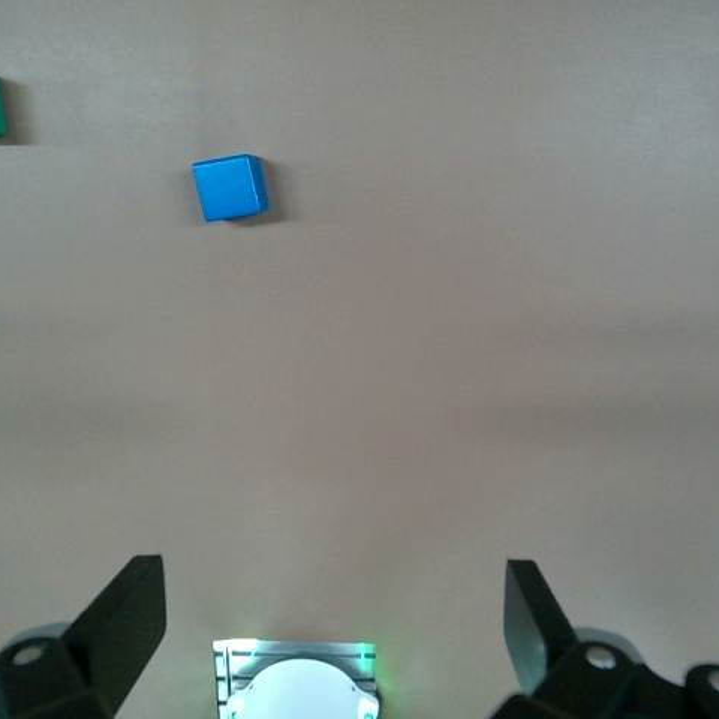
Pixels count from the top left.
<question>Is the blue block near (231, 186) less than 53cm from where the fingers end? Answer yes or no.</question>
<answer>yes</answer>
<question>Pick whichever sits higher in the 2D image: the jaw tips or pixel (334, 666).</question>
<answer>the jaw tips</answer>
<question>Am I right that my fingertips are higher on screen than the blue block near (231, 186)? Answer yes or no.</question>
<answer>no</answer>
